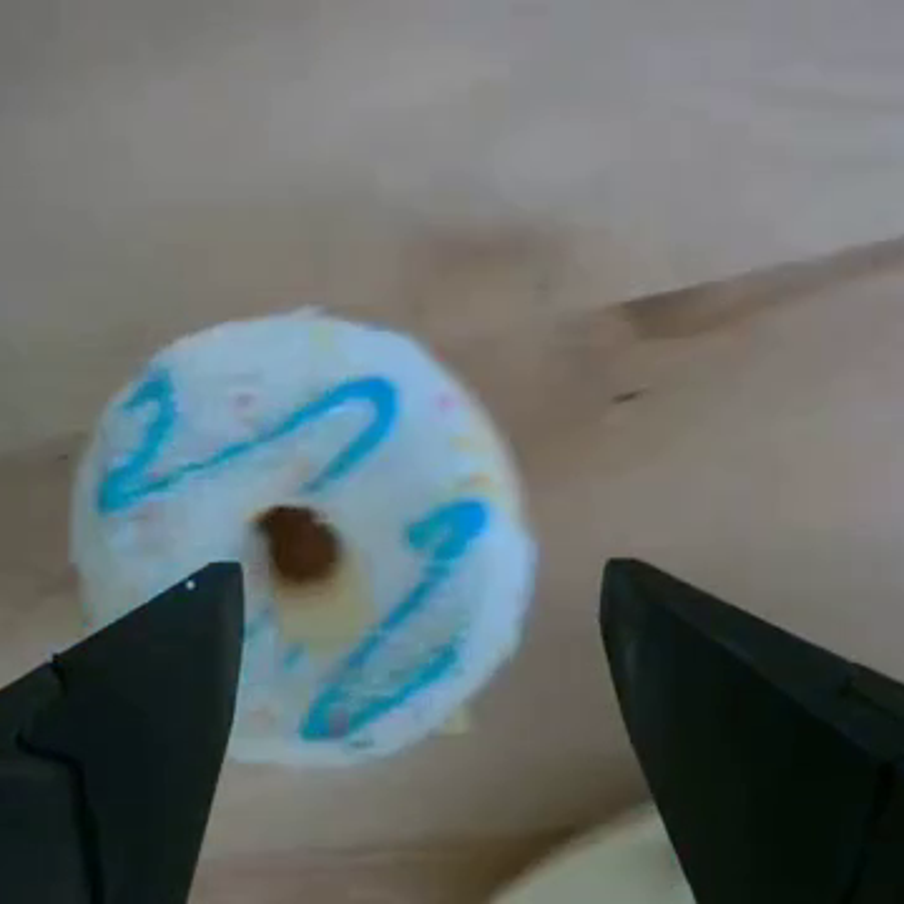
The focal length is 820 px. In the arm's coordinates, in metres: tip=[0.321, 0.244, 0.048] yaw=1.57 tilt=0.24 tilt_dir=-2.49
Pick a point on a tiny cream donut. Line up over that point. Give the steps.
Tiny cream donut: at (295, 455)
Where the gripper would land: (438, 558)
Gap right in the image ~ -0.023 m
Gap up in the image ~ 0.016 m
Image right, in the arm's axes = (cos(yaw), sin(yaw)) = (cos(1.57), sin(1.57)) = (0.001, 1.000)
Image up, in the arm's axes = (-sin(yaw), cos(yaw)) = (-1.000, 0.001)
Move = gap right * image right + gap up * image up = -0.023 * (0.001, 1.000) + 0.016 * (-1.000, 0.001) = (-0.016, -0.023) m
Target = tip + move = (0.321, 0.244) + (-0.016, -0.023) = (0.305, 0.221) m
Length of the move = sqrt((-0.016)**2 + (-0.023)**2) = 0.028 m
Already lined up (within 0.02 m)? 0.028 >= 0.02, so no
